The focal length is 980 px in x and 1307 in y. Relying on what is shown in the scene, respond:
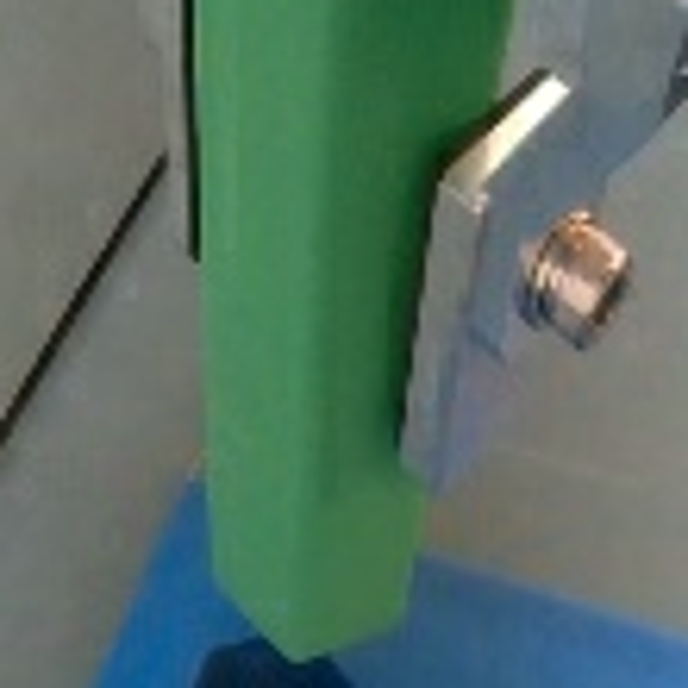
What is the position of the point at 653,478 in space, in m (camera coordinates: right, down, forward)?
(0.096, 0.032, 0.312)

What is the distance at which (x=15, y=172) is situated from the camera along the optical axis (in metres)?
0.353

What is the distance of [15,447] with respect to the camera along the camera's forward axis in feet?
1.071

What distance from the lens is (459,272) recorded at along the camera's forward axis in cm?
12.8

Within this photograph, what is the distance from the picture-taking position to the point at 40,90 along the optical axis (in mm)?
370

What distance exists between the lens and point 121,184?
1.277 feet

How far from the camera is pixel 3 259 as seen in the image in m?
0.340

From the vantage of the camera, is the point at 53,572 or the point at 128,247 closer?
the point at 53,572

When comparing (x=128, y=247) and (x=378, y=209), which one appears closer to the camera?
(x=378, y=209)

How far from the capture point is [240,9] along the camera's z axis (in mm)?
120

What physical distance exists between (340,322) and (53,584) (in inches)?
7.37

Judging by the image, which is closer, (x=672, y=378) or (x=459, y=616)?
(x=459, y=616)

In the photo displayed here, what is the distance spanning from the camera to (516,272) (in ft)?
0.415

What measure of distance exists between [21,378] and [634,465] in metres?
0.206

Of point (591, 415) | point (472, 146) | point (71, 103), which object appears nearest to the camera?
point (472, 146)

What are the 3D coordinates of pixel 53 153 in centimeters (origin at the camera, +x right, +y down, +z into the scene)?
(-10.9, -5.3, 36.7)

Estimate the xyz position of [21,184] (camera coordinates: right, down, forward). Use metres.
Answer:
(-0.117, -0.043, 0.354)

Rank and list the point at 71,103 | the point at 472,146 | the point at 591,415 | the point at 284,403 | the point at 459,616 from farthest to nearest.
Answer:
the point at 71,103 → the point at 591,415 → the point at 459,616 → the point at 284,403 → the point at 472,146

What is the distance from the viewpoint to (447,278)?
130 mm

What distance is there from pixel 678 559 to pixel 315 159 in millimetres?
208

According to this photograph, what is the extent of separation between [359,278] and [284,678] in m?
0.115

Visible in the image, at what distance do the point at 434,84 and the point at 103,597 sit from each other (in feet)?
0.668

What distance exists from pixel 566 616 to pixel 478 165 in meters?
0.124
